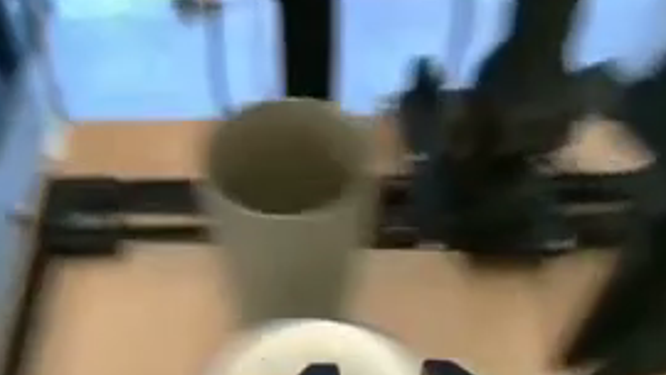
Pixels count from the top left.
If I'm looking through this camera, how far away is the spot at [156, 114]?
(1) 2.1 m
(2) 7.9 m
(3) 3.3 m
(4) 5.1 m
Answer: 1
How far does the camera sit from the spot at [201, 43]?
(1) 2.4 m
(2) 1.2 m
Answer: 1
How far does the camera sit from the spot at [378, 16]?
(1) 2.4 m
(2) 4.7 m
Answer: 1
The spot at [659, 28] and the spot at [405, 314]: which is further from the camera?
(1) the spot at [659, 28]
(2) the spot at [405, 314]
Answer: 1
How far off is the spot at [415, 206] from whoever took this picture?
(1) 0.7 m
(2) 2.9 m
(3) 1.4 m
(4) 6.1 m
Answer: 1
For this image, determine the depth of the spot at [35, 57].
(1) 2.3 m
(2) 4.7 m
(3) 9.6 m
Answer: 1
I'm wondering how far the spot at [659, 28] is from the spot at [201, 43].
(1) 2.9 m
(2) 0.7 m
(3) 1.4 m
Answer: 3
